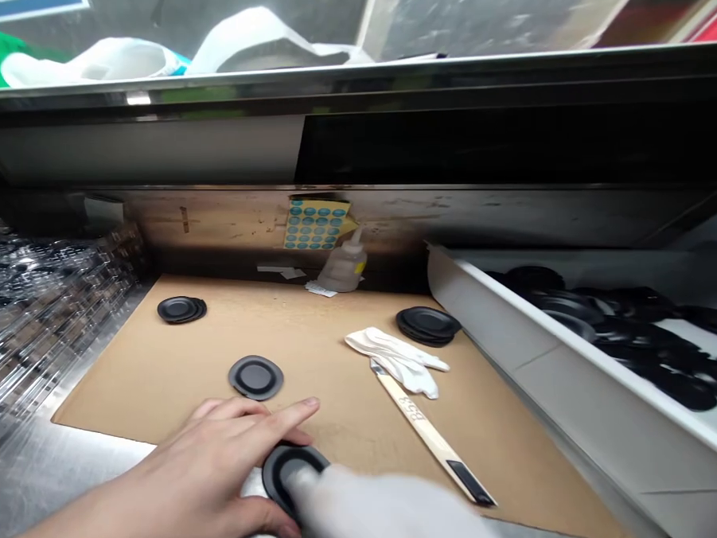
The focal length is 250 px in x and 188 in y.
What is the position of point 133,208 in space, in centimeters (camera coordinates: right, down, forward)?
(-36.3, -14.6, 32.6)

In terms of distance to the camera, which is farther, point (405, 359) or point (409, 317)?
point (409, 317)

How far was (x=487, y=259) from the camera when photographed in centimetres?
61.3

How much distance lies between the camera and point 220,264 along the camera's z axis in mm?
482

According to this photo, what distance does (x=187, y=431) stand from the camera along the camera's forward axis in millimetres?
187

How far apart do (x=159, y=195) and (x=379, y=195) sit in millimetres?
357

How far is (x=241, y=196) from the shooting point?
0.379m

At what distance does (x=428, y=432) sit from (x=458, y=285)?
256 mm

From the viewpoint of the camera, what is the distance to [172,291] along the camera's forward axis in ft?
1.206

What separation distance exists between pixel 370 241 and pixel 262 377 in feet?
1.162

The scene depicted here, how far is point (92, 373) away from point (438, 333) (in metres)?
0.463

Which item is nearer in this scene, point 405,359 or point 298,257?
point 405,359

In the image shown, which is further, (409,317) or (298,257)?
(298,257)

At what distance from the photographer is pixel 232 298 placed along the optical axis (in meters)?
0.405

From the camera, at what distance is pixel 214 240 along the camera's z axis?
434 mm

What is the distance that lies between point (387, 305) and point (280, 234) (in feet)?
0.784

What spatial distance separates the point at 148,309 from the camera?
316 millimetres

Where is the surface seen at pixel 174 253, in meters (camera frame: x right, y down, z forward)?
(-0.349, -0.042, 0.430)

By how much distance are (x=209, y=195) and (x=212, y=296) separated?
0.764 ft

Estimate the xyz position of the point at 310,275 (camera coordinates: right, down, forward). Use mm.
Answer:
(-82, 17, 523)

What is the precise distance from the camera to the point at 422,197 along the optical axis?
477 mm
